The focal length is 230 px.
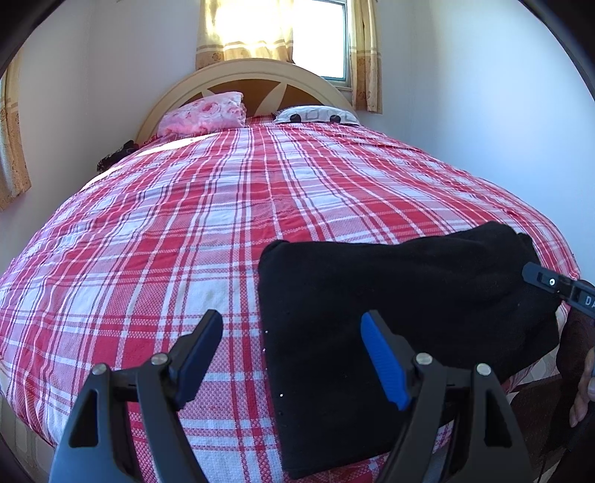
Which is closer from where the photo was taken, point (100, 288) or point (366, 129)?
point (100, 288)

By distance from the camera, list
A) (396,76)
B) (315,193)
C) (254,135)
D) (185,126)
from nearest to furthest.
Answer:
1. (315,193)
2. (254,135)
3. (185,126)
4. (396,76)

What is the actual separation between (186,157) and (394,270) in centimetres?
75.6

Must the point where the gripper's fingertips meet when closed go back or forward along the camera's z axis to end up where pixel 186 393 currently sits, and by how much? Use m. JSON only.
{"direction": "back", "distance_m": 0.069}

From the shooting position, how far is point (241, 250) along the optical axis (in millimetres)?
263

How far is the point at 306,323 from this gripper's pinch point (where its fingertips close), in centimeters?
1.3

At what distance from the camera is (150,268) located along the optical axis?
234 millimetres

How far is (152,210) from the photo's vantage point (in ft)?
1.16

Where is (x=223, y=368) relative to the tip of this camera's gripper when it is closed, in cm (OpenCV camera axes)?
(-5.0, 5.2, 2.0)

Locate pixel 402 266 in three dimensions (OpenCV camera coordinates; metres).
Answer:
(0.083, 0.010, 0.155)

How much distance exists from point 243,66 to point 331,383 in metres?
1.93

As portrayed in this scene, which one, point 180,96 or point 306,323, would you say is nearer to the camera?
point 306,323

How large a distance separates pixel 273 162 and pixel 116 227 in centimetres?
40.0

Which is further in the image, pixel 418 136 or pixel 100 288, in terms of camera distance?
pixel 418 136

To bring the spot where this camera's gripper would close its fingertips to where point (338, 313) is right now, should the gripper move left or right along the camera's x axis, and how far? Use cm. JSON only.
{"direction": "right", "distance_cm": 3.0}

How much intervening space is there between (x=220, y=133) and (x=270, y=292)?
1141 mm

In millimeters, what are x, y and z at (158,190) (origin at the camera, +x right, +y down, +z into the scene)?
(-283, -135, 416)

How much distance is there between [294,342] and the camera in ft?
0.43

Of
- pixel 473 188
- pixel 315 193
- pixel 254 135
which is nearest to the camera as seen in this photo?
pixel 315 193

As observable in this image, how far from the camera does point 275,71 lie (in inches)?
52.87

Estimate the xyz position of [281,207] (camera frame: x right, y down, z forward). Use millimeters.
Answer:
(-14, -70, 341)

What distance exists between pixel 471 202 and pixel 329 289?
406mm

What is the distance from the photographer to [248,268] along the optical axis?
9.36 inches

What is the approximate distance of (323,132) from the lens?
100.8 cm

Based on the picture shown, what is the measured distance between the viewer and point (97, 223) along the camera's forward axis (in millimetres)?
330

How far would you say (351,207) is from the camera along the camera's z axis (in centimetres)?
30.9

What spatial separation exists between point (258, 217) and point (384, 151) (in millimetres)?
660
